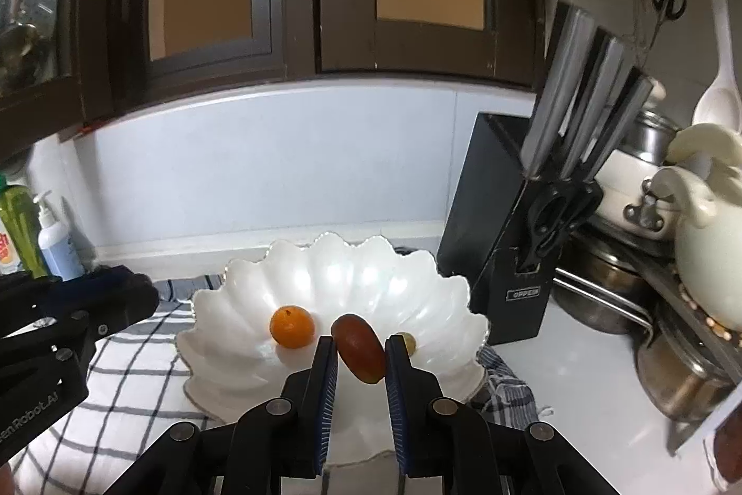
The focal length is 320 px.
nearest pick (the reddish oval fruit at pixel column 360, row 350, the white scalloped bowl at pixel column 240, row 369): reddish oval fruit
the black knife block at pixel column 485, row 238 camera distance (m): 0.292
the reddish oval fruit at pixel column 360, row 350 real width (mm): 15
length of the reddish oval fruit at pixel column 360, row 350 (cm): 2.9
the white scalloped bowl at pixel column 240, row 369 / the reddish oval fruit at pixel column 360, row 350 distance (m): 0.225
